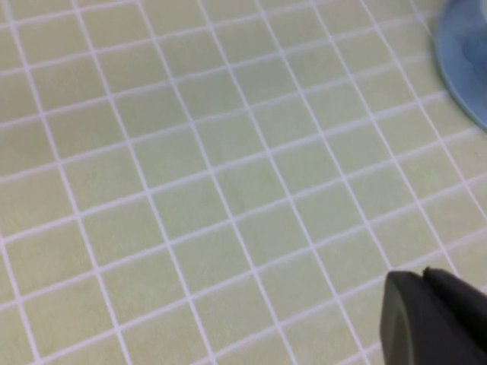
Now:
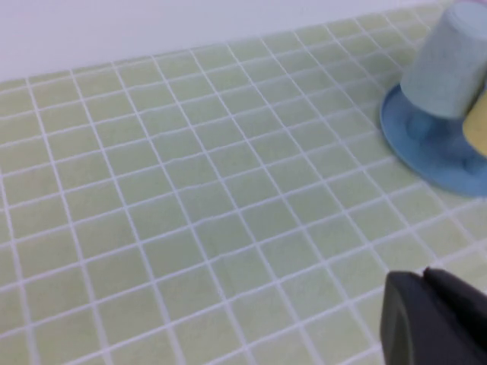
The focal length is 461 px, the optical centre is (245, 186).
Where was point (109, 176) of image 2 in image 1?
[103, 96]
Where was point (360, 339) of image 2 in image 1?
hidden
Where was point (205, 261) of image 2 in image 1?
[229, 218]
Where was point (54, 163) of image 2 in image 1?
[29, 73]
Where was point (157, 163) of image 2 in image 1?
[163, 81]
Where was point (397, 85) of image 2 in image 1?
out of view
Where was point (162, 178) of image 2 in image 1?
[171, 103]
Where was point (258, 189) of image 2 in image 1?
[289, 125]
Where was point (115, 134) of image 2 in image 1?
[106, 35]
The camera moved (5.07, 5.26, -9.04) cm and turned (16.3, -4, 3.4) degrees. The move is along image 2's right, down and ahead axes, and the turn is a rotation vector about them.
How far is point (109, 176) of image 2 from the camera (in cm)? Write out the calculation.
In image 1: (103, 96)
Lens distortion: small
With the camera's turn undone = (103, 96) rotated by (-16.3, 4, -3.4) degrees = (138, 236)
Disparity in y = 236 - 176 = 60 px
Pixels from centre = 236 - 186 = 50 px
Depth = (focal length * move down - pixels from centre * move ahead) / disparity = (461 * 5.26 - 50 * (-9.04)) / 60 = (2424.86 - (-452)) / 60 = 2876.86 / 60 = 47.9 cm
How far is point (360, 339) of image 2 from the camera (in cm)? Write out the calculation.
In image 1: hidden, so can't triangulate
Estimated depth ~ 37.4 cm
